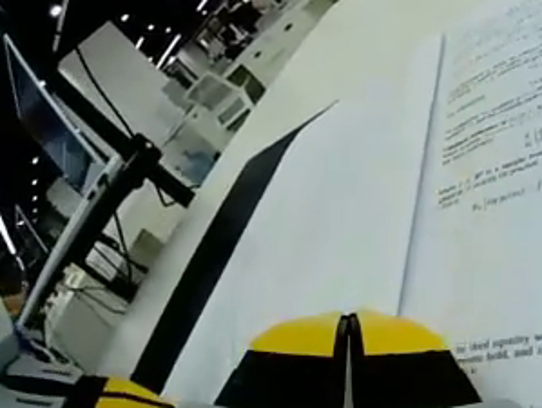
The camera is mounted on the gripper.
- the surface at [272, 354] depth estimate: 9 centimeters.
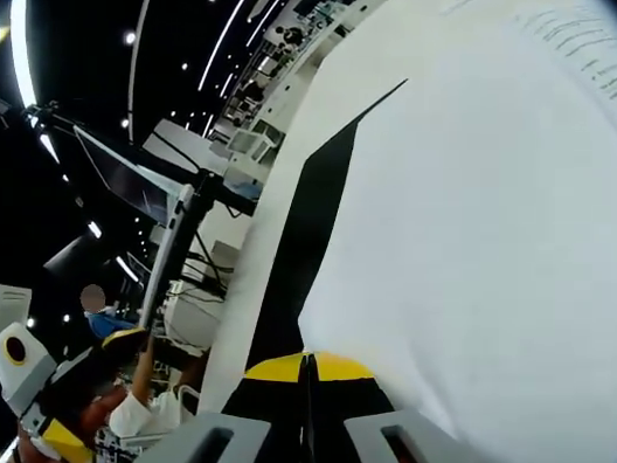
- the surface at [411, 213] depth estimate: 12 centimeters.
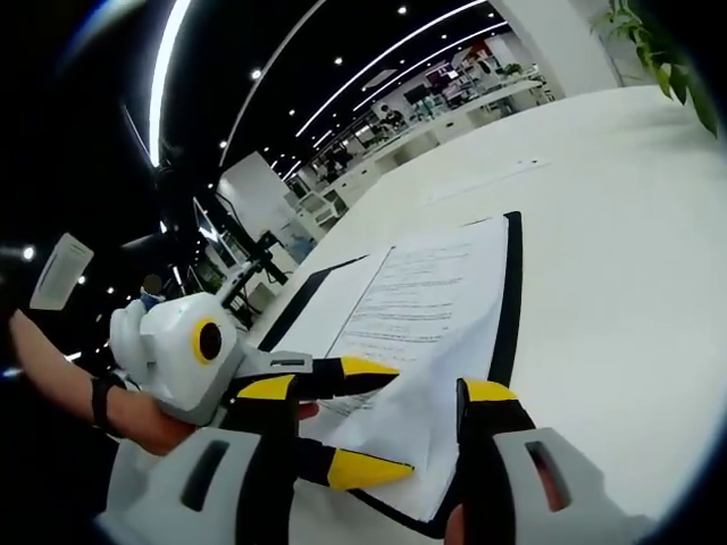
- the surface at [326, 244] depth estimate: 73 centimeters.
